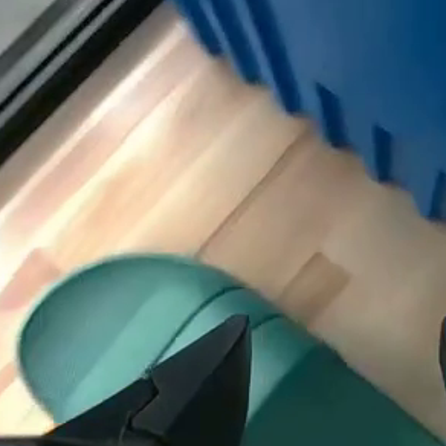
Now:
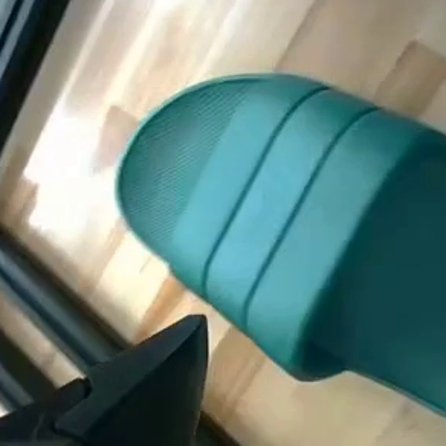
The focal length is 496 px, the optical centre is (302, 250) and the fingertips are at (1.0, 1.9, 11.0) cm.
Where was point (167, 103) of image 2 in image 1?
[96, 264]
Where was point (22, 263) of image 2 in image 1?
out of view
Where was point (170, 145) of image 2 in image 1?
[88, 304]
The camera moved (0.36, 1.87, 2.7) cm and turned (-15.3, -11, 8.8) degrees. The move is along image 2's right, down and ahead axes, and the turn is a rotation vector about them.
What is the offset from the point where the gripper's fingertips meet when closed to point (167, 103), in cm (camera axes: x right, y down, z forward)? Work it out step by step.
In image 1: (96, 264)
Lens distortion: small
With the camera's turn undone = (96, 264) rotated by (15.3, 11, -8.8) degrees = (192, 156)
Parallax in y = 156 − 103 = 53 px
Pixels from centre = 156 − 250 = -94 px
Depth = (focal length × move down − pixels from centre × move ahead) ÷ parallax = (496 × 1.87 − (-94) × 2.7) ÷ 53 = (927.52 − (-253.8)) ÷ 53 = 1181.32 ÷ 53 = 22.3 cm
Right of the camera = (x − centre x) × depth ÷ focal length = (167 − 302) × 22.3 ÷ 496 = -6.1 cm
Down from the camera = (y − centre y) × depth ÷ focal length = (103 − 250) × 22.3 ÷ 496 = -6.6 cm
From the fingertips = (right, down, depth) − fingertips = (-6.1, -6.6, 22.3) − (1.0, 1.9, 11.0) = (-7.1, -8.5, 11.3) cm
Would closing now pinch that exact spot? no
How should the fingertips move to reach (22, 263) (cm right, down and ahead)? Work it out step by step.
In image 1: out of view, so can't triangulate
Estimated depth ≈ 27.5 cm
Right of the camera ≈ -15.7 cm
Down from the camera ≈ 0.7 cm
From the fingertips = (right, down, depth) − fingertips = (-15.7, 0.7, 27.5) − (1.0, 1.9, 11.0) = (-16.7, -1.2, 16.5) cm
Would closing now pinch that exact spot? no
